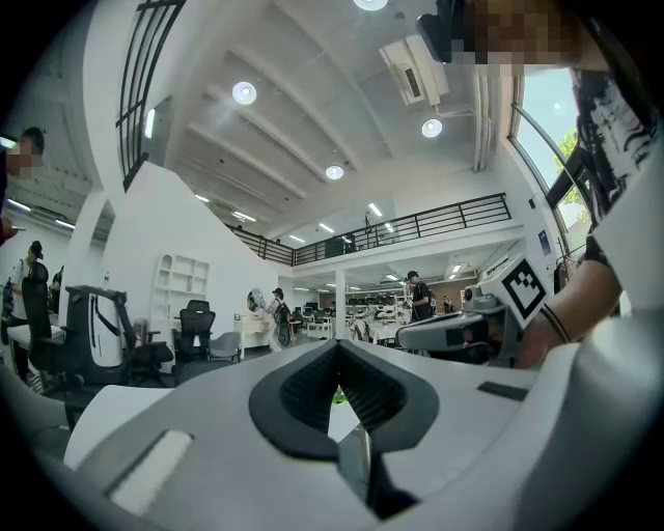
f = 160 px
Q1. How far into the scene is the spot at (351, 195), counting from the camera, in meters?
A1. Somewhere near 5.99 metres.

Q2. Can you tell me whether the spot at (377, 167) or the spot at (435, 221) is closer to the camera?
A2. The spot at (435, 221) is closest.

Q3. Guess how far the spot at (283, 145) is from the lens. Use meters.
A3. The depth is 4.41 metres.

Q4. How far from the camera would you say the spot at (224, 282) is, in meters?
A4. Looks like 3.07 metres.

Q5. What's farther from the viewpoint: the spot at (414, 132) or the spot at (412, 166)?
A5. The spot at (412, 166), I'd say.

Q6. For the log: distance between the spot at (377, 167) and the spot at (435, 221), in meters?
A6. About 3.01 metres apart.

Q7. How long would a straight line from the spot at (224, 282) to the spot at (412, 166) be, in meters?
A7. They're about 6.48 metres apart.

